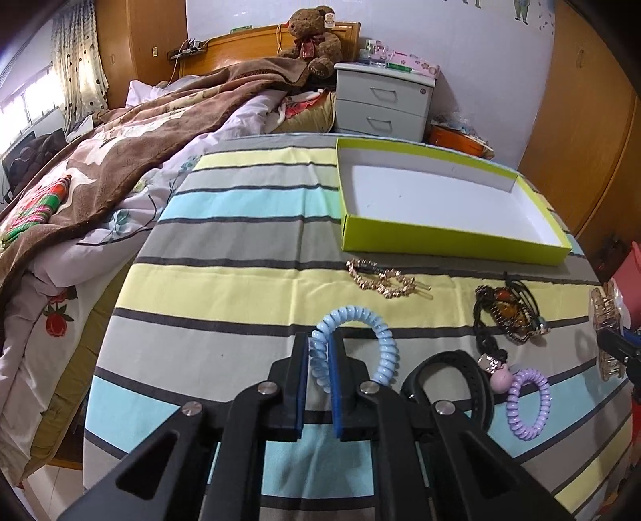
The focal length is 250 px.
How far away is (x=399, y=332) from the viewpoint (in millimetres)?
149

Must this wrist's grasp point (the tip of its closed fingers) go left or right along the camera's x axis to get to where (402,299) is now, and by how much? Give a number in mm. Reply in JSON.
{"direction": "right", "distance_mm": 59}

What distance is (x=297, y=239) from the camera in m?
0.20

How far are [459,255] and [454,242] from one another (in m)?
0.02

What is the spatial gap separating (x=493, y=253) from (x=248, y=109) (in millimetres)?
690

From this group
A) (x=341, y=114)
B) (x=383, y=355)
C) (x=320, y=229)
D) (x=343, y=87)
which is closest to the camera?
(x=383, y=355)

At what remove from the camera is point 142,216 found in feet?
1.17

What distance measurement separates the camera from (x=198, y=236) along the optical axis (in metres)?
0.20

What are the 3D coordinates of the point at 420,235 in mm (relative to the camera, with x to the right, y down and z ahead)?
(77, -30, 169)

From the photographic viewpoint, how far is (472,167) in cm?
26.1

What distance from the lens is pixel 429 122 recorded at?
1002mm

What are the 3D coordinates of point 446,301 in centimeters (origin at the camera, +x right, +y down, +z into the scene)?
(9.5, 1.9, 16.2)

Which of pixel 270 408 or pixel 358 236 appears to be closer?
pixel 270 408

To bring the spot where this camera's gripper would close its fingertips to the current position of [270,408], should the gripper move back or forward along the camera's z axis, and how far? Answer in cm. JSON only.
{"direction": "back", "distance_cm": 6.2}

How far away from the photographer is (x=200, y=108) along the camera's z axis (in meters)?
0.66

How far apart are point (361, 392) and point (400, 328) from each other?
8.7 centimetres

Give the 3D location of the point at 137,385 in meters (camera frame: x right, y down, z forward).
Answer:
(-0.117, 0.071, 0.118)

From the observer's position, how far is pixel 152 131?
57.1 cm

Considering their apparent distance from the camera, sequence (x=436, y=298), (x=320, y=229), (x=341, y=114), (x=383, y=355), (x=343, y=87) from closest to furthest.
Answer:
1. (x=383, y=355)
2. (x=436, y=298)
3. (x=320, y=229)
4. (x=343, y=87)
5. (x=341, y=114)

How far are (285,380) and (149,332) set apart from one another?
123mm

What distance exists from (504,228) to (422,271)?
0.15 m

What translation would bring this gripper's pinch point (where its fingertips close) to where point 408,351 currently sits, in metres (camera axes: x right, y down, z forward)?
(0.057, 0.012, 0.010)

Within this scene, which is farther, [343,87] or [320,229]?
[343,87]

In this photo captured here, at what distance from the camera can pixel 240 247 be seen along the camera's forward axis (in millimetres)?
189

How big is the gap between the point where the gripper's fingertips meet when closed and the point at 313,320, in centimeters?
2.3

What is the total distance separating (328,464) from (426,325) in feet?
0.35

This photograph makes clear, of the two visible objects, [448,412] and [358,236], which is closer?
[448,412]
